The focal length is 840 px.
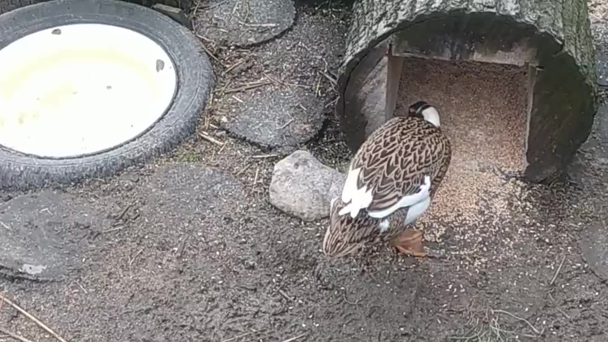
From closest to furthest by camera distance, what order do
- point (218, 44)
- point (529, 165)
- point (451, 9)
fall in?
point (451, 9) → point (529, 165) → point (218, 44)

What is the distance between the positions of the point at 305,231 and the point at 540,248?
86 centimetres

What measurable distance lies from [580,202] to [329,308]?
1.11 meters

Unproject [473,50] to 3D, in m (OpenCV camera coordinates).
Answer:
(0.58, -0.41, 2.90)

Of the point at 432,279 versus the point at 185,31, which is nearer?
the point at 432,279

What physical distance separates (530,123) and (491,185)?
318 millimetres

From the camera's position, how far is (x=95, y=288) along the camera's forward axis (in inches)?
114

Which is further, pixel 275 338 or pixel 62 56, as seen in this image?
pixel 62 56

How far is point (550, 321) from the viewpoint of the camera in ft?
9.23

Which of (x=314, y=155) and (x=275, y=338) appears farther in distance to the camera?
(x=314, y=155)

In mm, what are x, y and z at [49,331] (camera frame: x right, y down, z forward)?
(-834, 527, 2762)

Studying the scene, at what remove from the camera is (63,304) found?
2854 mm

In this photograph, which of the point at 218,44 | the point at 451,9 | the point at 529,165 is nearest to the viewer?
the point at 451,9

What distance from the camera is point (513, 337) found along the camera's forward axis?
2768 mm

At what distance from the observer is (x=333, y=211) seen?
2842 millimetres

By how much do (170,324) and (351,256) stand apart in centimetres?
68

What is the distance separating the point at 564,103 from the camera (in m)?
3.00

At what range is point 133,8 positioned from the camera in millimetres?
3812

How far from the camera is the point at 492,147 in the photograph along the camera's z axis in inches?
136

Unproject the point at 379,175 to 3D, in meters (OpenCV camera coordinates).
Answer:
(0.25, 0.01, 2.83)

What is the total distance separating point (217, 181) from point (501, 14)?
126 centimetres

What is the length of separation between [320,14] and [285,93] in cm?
61

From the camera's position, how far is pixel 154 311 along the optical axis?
283 cm
